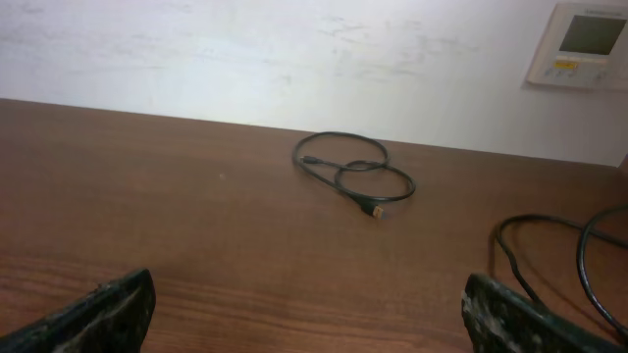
[request] Depth to the point at x=150, y=63, please.
A. 27.6 centimetres
B. 58.1 centimetres
[reply] B.
[request] Distance of the pale wall @ x=196, y=59 from the lens?
A. 89.9 centimetres
B. 57.1 centimetres
[reply] B.
[request] How far does the point at x=539, y=268 sit from the pale wall @ x=196, y=59?
A. 59.9 centimetres
B. 86.7 centimetres
[reply] A.
[request] In three-dimensional space, how far apart are the point at x=102, y=331 and the point at x=125, y=329?
A. 4.0 centimetres
B. 8.2 centimetres
C. 2.0 centimetres
D. 1.0 centimetres
[reply] D.
[request] What's the camera depth reading for the point at x=539, y=268?
A. 58.9 centimetres
B. 35.4 centimetres
[reply] B.
[request] the point at x=328, y=243 or the point at x=102, y=331 nearer to camera
A. the point at x=102, y=331
B. the point at x=328, y=243
[reply] A.
[request] Estimate how far from the lens the point at x=377, y=163 is.
A. 96.4 centimetres
B. 53.5 centimetres
[reply] B.
